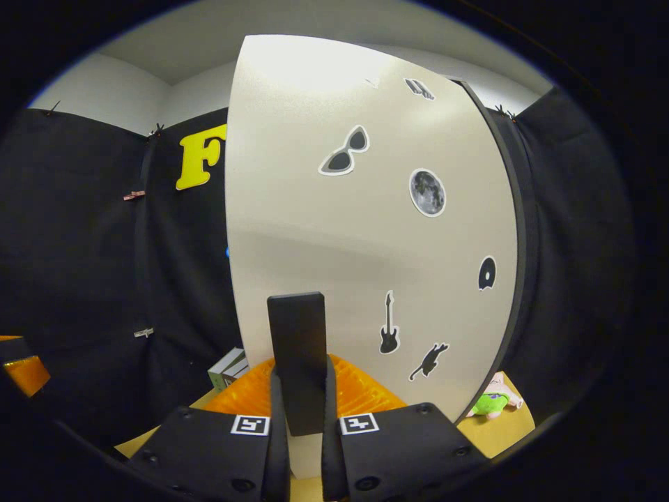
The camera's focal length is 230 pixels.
Measured from the camera, the closer of the door at (342, 230) and the handle at (297, 362) is the handle.
Looking through the camera, the point at (173, 239) is about 70 cm away.
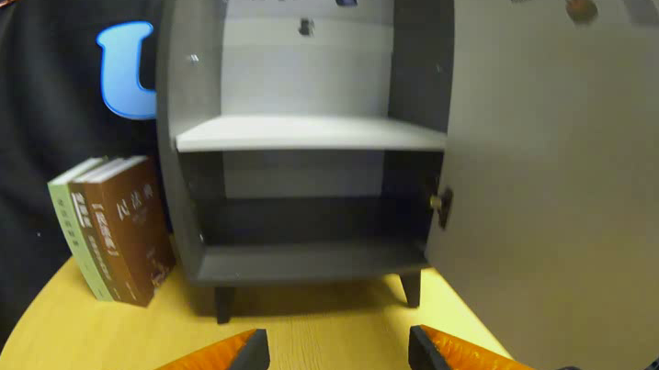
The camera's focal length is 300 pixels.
Measured from the camera, the closer of the cabinet door at (576, 164) and the wooden table at (319, 339) is the cabinet door.
Looking through the camera, the shelf at (310, 133) is about 36 cm away.
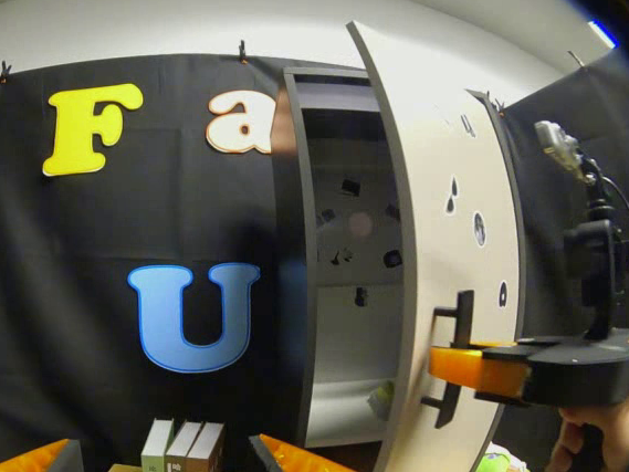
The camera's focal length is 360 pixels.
Measured from the camera, the closer of the cabinet at (343, 260) and the shelf at (348, 416) is the shelf.
Looking through the camera, the point at (371, 311) is about 81 cm away.
